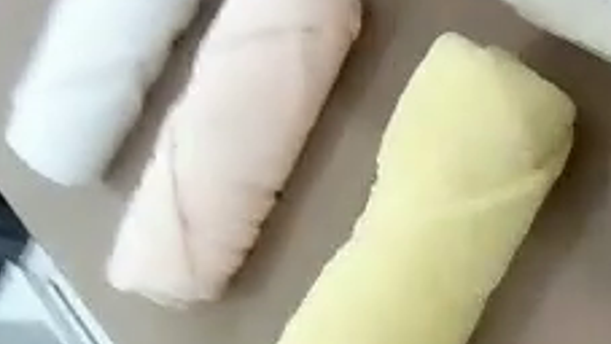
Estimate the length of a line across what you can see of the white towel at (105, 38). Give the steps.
True span ≈ 8.6 cm
Edges: (53, 10), (159, 68)
Apparent span = sqrt((159 - 53)^2 + (68 - 10)^2) = 121 px
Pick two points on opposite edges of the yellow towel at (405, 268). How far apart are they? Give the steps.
True span ≈ 6.6 cm
Edges: (348, 239), (479, 307)
Apparent span = sqrt((479 - 348)^2 + (307 - 239)^2) = 148 px
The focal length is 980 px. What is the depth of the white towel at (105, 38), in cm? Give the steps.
Depth = focal length * true span / apparent span = 980 * 8.6 / 121 = 69.7 cm
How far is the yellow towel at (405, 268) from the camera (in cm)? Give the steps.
Depth = focal length * true span / apparent span = 980 * 6.6 / 148 = 43.7 cm
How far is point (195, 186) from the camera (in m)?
0.54
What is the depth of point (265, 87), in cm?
52.8
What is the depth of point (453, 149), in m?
0.41
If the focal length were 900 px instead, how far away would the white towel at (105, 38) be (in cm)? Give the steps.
Depth = focal length * true span / apparent span = 900 * 8.6 / 121 = 64.0 cm
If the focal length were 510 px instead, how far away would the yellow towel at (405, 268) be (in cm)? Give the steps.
Depth = focal length * true span / apparent span = 510 * 6.6 / 148 = 22.7 cm
